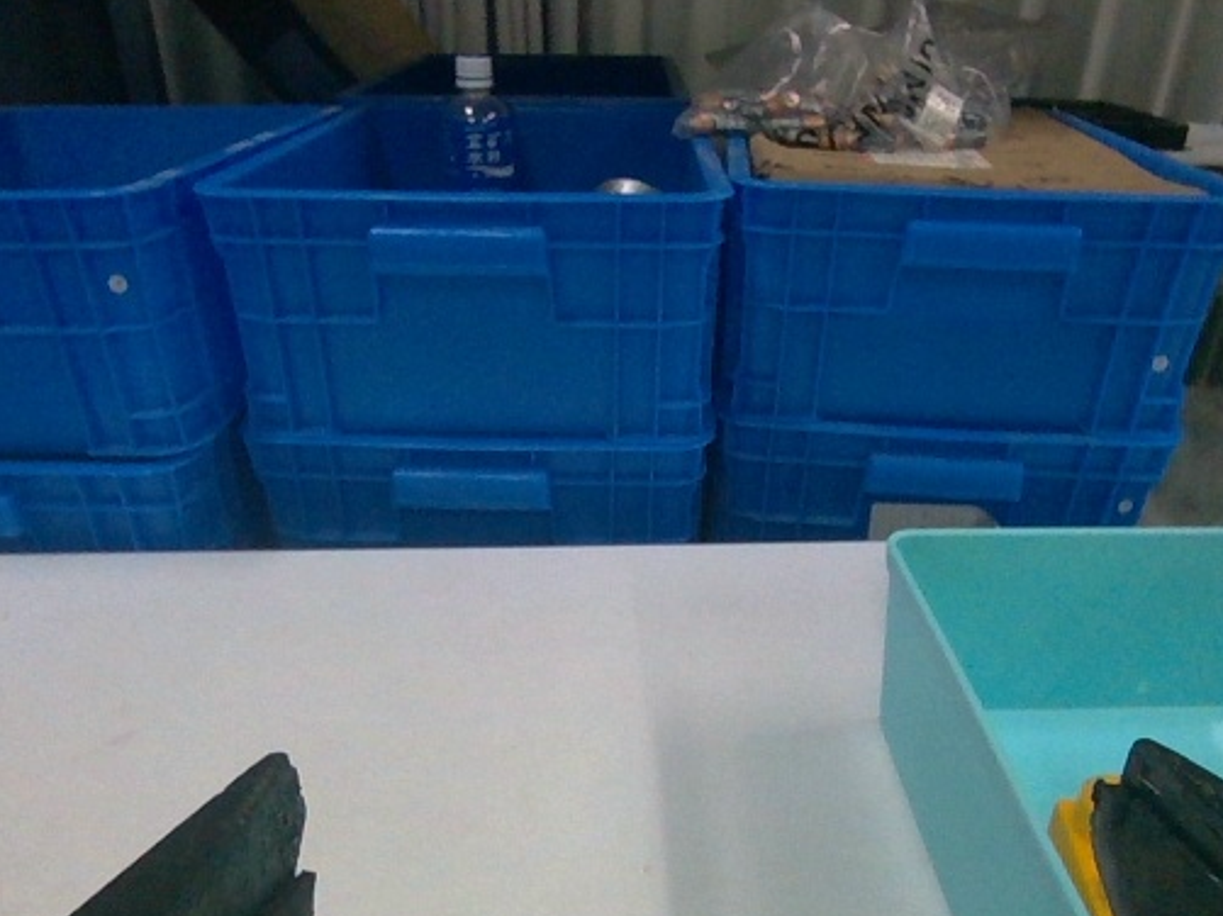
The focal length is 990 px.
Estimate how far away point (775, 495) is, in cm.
70.8
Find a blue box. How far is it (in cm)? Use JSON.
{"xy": [405, 308], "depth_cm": 59.9}
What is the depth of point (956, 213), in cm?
60.2
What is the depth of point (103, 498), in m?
0.614
